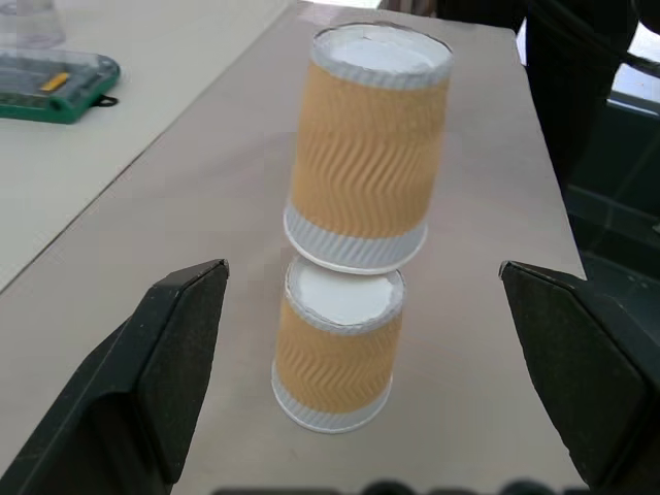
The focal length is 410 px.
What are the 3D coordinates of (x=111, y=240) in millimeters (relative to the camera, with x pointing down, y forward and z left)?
(-6, 292, 157)

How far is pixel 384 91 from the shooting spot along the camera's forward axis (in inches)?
4.95

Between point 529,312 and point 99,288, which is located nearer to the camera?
point 529,312

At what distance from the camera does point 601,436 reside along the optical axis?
67mm

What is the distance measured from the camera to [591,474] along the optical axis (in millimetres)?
70

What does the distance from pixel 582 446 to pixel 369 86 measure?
0.349 ft

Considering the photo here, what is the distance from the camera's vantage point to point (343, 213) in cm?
15.4

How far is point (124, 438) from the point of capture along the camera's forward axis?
60 mm

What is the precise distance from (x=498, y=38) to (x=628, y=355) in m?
0.766

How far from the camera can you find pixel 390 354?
0.610ft

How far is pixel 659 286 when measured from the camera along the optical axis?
3.894ft

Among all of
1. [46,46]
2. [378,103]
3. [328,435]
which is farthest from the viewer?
[46,46]

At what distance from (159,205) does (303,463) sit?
22.3 centimetres

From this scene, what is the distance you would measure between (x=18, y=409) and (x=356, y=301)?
187 millimetres

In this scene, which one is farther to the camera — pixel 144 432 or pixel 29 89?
pixel 29 89

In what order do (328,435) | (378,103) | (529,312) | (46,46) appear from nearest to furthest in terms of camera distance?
(529,312)
(378,103)
(328,435)
(46,46)

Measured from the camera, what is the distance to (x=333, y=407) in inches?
7.48

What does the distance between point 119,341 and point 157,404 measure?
0.012 meters

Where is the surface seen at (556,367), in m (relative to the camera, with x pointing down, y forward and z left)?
(0.024, 0.080, -0.045)

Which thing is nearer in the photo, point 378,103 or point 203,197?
point 378,103

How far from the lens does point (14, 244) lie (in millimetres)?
282

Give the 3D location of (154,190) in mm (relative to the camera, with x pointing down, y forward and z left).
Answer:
(-49, 334, 144)
